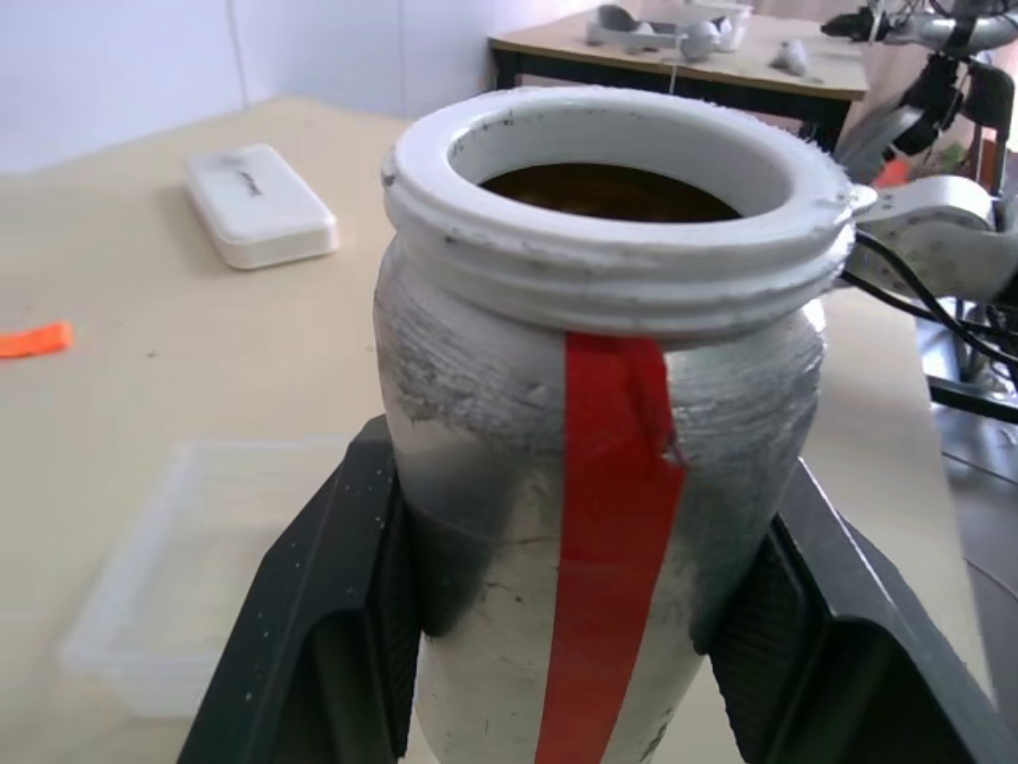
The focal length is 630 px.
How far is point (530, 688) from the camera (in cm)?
7.3
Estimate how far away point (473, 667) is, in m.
0.074
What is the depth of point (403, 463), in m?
0.065
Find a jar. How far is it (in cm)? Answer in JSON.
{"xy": [598, 382], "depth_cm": 5.3}
